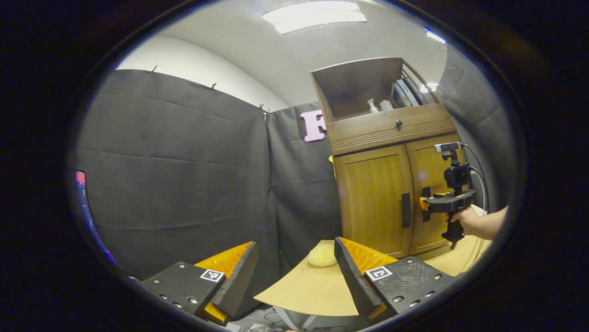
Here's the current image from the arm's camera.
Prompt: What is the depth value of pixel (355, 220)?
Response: roughly 43.3 cm

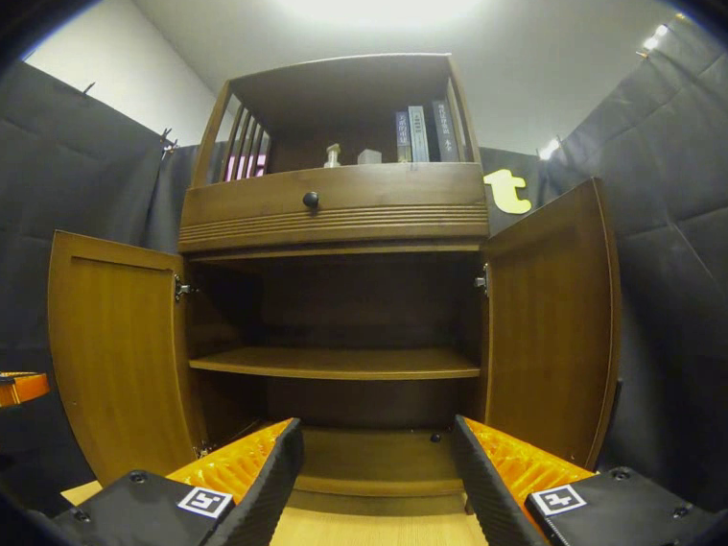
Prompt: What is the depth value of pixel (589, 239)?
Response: roughly 19.0 cm

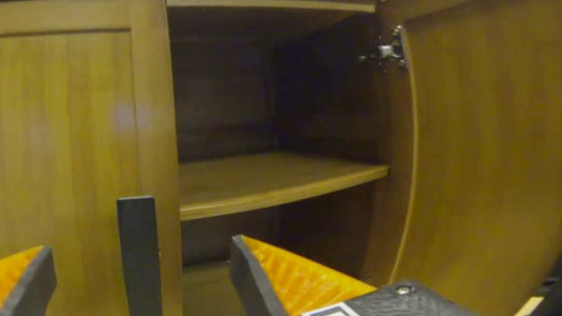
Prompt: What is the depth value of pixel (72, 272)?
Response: roughly 27.2 cm

